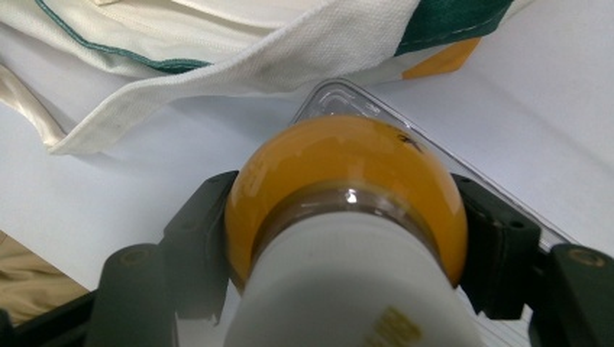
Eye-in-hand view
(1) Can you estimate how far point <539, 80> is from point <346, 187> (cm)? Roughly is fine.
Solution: My estimate is 19 centimetres.
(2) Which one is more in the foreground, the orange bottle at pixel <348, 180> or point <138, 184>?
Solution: The orange bottle at pixel <348, 180> is nearer the lens.
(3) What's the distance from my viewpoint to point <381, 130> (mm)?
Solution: Depth: 80 millimetres.
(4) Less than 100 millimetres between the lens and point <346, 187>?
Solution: yes
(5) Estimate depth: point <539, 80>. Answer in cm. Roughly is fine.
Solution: About 19 centimetres.
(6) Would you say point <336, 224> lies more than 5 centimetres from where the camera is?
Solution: yes
